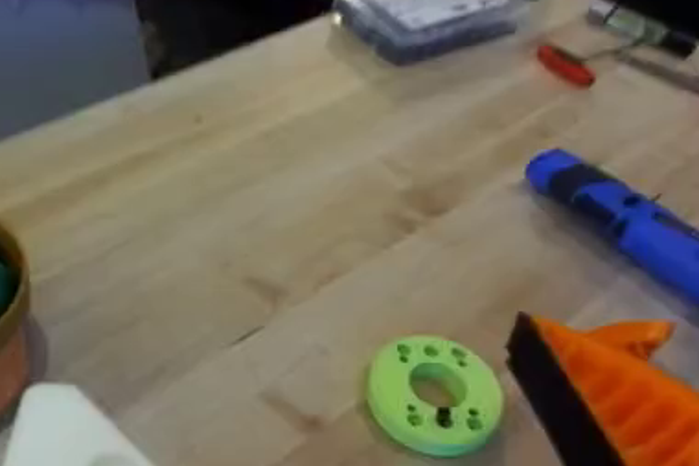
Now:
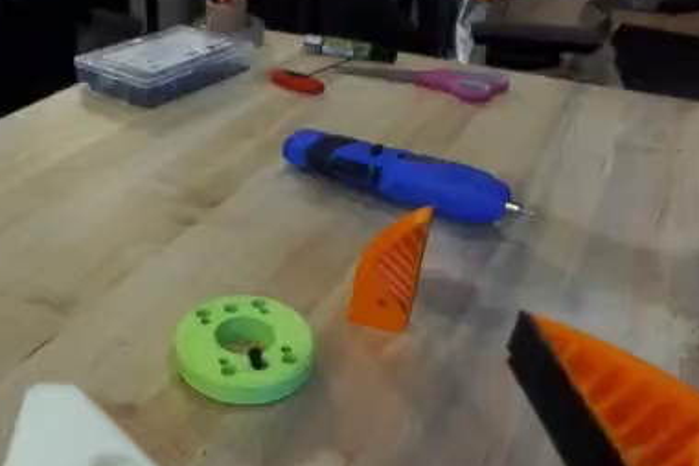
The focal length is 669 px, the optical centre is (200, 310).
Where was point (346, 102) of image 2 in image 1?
[614, 105]
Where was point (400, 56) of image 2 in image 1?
[697, 49]
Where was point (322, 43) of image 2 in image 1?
[611, 14]
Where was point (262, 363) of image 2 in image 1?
[447, 420]
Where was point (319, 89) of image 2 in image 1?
[587, 81]
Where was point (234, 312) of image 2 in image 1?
[433, 356]
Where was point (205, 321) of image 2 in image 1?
[403, 358]
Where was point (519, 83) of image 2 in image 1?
out of view
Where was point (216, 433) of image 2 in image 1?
out of view
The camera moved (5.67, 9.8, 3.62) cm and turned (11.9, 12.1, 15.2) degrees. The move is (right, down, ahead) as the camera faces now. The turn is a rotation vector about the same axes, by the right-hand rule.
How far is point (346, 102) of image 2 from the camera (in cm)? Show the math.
Same point in image 1: (614, 105)
Lens distortion: small
Without the rotation = (614, 105) rotated by (-11.9, -12.1, -15.2) degrees = (385, 191)
Disparity in y = 191 - 102 = 89 px
Pixels from centre = 191 - 310 = -119 px
Depth = (focal length * move down - pixels from centre * move ahead) / disparity = (669 * 9.8 - (-119) * 3.62) / 89 = (6556.2 - (-430.78)) / 89 = 6986.98 / 89 = 78.5 cm
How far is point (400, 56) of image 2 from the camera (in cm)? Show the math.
Same point in image 1: (697, 49)
Lens distortion: small
Without the rotation = (697, 49) rotated by (-11.9, -12.1, -15.2) degrees = (431, 135)
Disparity in y = 135 - 56 = 79 px
Pixels from centre = 135 - 310 = -175 px
Depth = (focal length * move down - pixels from centre * move ahead) / disparity = (669 * 9.8 - (-175) * 3.62) / 79 = (6556.2 - (-633.5)) / 79 = 7189.7 / 79 = 91.0 cm
